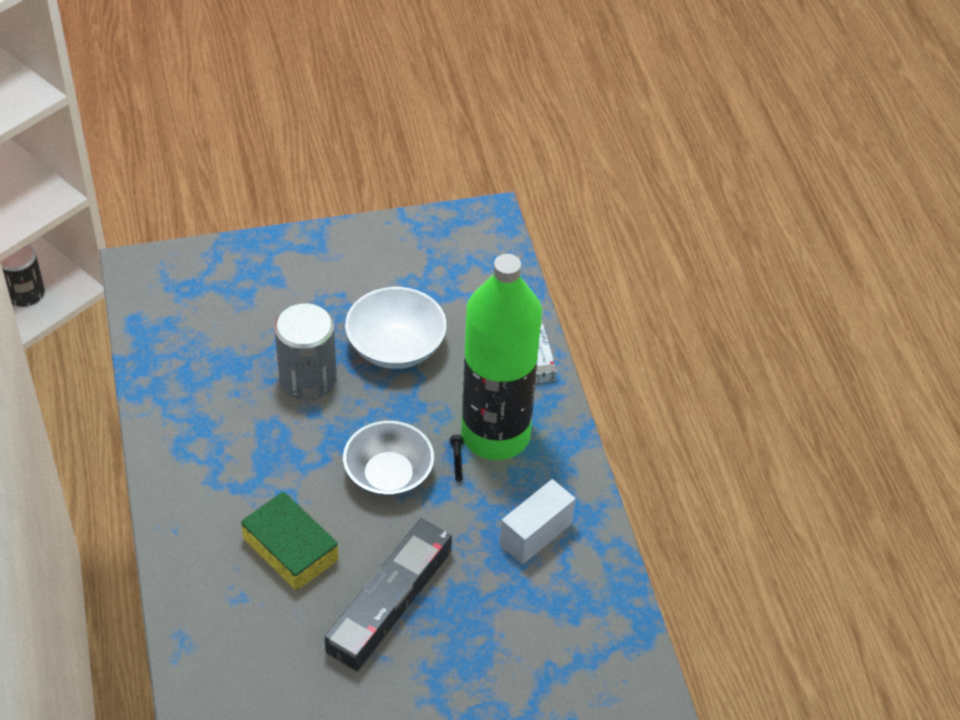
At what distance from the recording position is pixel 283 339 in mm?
2040

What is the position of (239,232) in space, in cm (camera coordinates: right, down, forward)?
(-33.5, -17.8, 230.5)

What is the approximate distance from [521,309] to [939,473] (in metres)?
1.390

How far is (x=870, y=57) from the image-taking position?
3748 millimetres

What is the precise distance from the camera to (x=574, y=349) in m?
3.157

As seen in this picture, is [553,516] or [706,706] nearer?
[553,516]

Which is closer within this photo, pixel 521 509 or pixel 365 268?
pixel 521 509

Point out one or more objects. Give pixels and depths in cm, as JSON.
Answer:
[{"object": "can", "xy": [306, 351], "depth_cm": 204.0}, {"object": "bottle", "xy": [500, 363], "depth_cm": 192.3}]

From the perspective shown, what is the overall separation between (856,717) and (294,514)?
116.4 cm

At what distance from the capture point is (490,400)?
197.8cm

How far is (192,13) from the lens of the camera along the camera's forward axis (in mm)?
3764

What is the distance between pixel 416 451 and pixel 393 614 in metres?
0.243

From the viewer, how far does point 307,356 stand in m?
2.047

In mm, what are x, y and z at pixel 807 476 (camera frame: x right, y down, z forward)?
(591, 210, 2983)

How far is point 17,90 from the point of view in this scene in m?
2.825

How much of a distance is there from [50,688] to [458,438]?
23.53 inches

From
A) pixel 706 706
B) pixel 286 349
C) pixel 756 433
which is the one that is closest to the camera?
pixel 286 349

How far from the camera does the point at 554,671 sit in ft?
6.162
